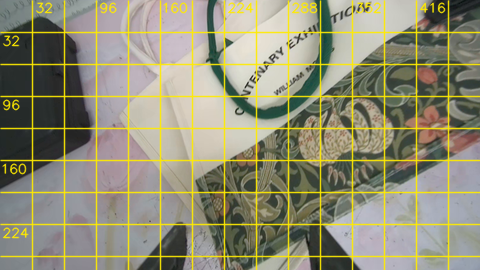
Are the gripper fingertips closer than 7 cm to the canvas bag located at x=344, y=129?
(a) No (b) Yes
(a)
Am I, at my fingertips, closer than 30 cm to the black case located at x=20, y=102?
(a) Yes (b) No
(b)
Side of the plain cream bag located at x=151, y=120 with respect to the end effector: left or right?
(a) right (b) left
(b)
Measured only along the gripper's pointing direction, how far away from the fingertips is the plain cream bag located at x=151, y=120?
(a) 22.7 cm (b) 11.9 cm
(a)
